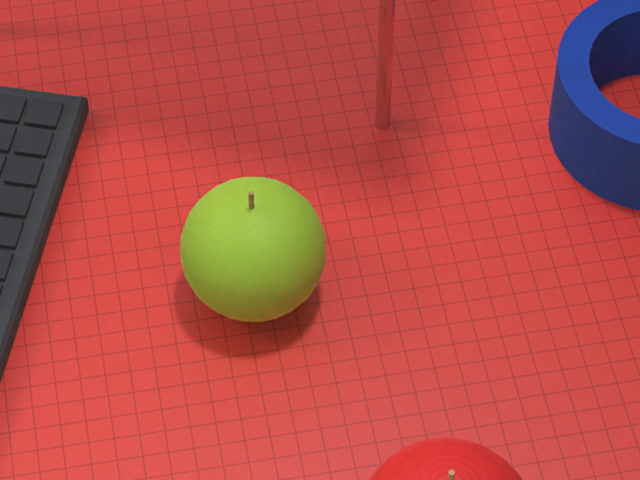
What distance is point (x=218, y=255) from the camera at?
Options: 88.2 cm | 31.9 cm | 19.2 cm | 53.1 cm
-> 88.2 cm
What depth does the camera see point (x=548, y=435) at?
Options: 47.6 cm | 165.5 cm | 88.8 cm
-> 88.8 cm
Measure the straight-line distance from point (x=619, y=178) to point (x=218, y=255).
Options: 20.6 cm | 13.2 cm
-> 20.6 cm
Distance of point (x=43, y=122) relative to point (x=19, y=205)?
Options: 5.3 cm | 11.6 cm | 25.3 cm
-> 5.3 cm
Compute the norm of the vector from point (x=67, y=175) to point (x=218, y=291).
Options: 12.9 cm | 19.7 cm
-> 12.9 cm
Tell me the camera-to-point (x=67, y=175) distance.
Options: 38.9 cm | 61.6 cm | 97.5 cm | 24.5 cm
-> 97.5 cm
